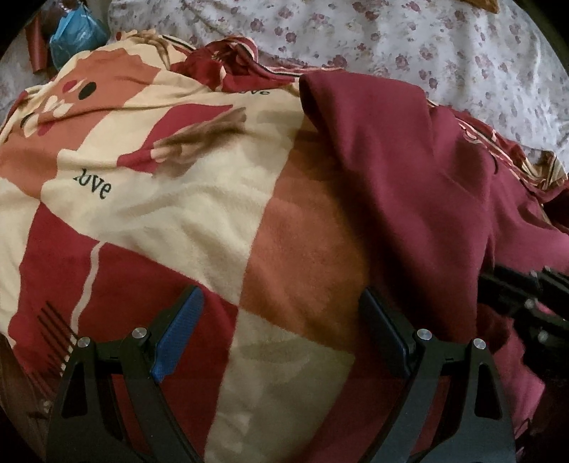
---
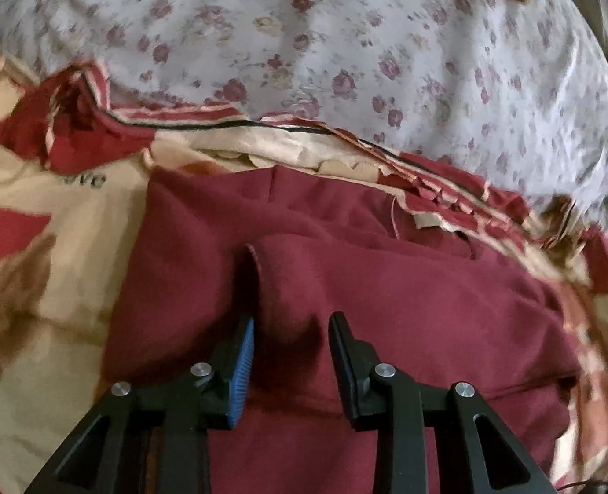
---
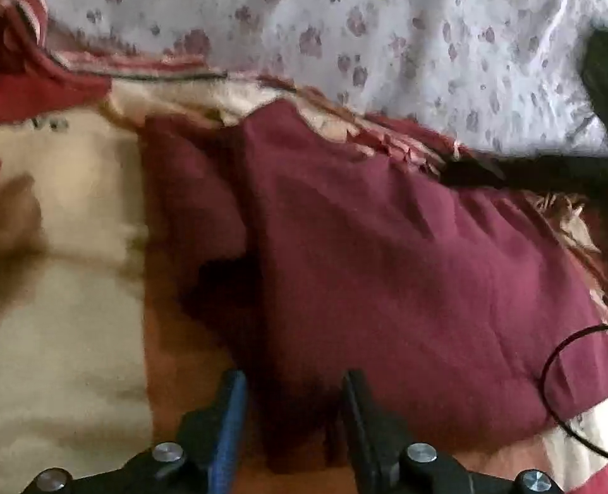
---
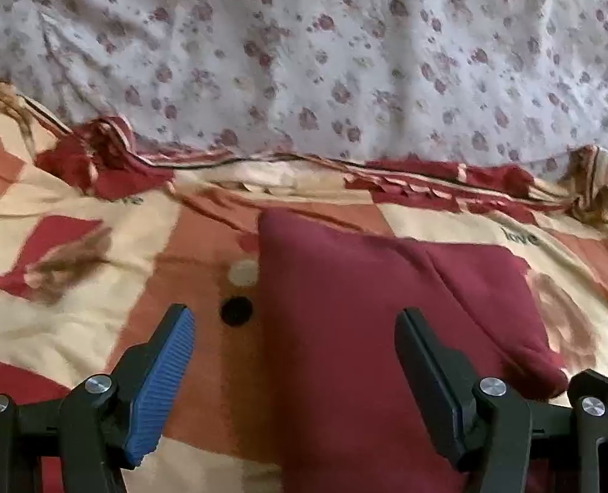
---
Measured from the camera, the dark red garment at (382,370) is 200mm away.
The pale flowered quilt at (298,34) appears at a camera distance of 456mm.
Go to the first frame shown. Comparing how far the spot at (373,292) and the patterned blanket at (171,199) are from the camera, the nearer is the spot at (373,292).
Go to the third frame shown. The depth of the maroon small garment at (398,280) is 196mm.
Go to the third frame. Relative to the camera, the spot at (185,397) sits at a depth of 133mm.
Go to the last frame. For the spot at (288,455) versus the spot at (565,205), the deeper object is the spot at (565,205).
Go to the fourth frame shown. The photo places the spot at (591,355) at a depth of 272mm.
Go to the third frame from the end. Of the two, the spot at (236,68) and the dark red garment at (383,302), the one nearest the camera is the dark red garment at (383,302).
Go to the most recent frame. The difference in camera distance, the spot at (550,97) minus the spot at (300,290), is 264mm.
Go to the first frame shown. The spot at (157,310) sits 105mm from the camera.
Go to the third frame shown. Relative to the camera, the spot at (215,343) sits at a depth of 156mm.
